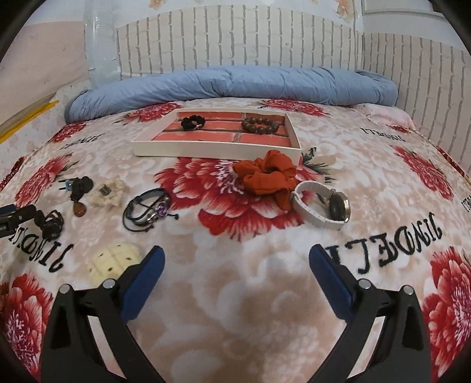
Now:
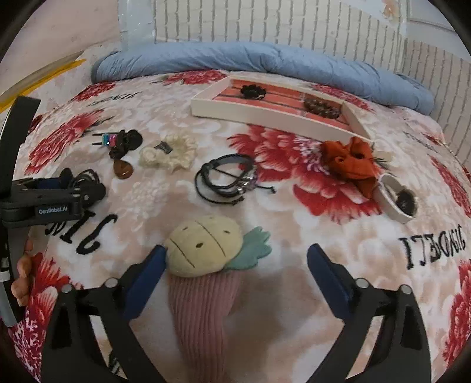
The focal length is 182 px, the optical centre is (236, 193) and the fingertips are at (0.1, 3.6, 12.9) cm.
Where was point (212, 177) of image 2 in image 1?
[136, 211]
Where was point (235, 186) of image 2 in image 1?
[145, 217]
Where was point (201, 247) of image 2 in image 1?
[111, 271]
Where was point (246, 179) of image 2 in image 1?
[154, 210]
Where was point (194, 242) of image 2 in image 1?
[107, 267]
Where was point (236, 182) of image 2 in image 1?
[145, 213]
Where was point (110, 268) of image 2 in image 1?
[67, 281]
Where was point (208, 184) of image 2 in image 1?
[129, 217]
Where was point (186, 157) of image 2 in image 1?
[115, 197]
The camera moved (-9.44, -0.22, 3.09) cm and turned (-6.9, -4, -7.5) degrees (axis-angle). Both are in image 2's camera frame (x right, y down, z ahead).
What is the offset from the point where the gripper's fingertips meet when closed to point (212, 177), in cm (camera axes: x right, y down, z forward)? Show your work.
Match in image 1: (136, 211)
Lens distortion: too large to triangulate
Depth ≈ 19.8 cm
Right of the camera = (x − centre x) × depth ÷ focal length = (212 − 236) × 19.8 ÷ 182 = -2.6 cm
Down from the camera = (y − centre y) × depth ÷ focal length = (177 − 193) × 19.8 ÷ 182 = -1.7 cm
From the fingertips = (right, down, depth) − fingertips = (-2.6, -1.7, 19.8) − (0.1, 3.6, 12.9) = (-2.7, -5.3, 6.9) cm
Is that point where the fingertips would close? no
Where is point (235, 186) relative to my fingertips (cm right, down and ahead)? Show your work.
Match in image 1: (145, 217)
Lens distortion: too large to triangulate
Depth ≈ 17.6 cm
Right of the camera = (x − centre x) × depth ÷ focal length = (235 − 236) × 17.6 ÷ 182 = -0.1 cm
Down from the camera = (y − centre y) × depth ÷ focal length = (186 − 193) × 17.6 ÷ 182 = -0.7 cm
From the fingertips = (right, down, depth) − fingertips = (-0.1, -0.7, 17.6) − (0.1, 3.6, 12.9) = (-0.2, -4.3, 4.7) cm
Is that point where the fingertips would close? no
